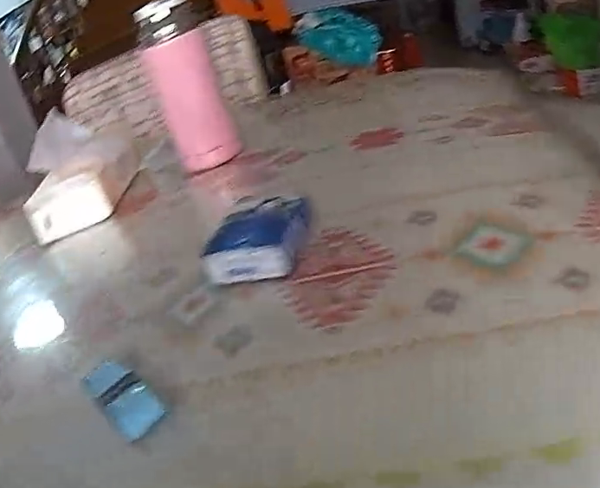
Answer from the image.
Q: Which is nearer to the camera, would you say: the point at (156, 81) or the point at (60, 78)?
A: point at (156, 81)
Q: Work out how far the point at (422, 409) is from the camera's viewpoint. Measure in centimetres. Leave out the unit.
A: 21.2
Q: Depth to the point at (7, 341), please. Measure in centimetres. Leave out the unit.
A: 39.2
